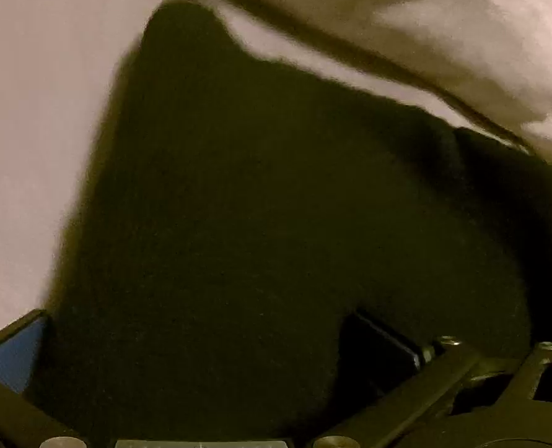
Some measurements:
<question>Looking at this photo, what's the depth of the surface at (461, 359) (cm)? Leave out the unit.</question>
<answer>9.4</answer>
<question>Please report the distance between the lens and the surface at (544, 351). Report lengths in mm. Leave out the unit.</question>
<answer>93</answer>
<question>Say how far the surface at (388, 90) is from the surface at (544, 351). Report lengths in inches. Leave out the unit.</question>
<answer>10.2</answer>
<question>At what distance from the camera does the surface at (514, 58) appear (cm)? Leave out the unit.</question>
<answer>31.0</answer>
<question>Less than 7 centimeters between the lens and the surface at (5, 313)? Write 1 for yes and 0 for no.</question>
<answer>0</answer>
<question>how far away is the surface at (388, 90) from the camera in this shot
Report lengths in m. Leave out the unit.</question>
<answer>0.319</answer>
